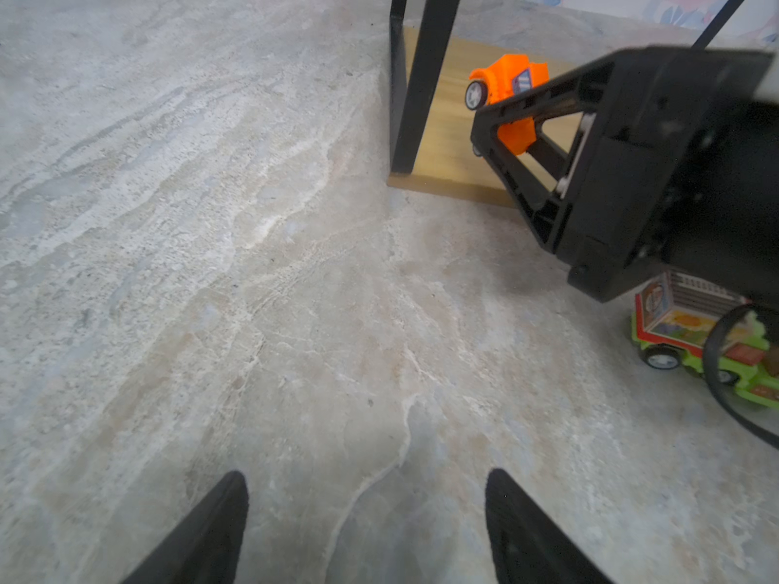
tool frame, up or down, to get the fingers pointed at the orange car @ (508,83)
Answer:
up
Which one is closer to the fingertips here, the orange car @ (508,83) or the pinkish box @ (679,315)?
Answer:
the pinkish box
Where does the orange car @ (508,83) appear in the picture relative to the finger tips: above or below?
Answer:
above
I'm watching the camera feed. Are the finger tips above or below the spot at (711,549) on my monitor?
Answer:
above
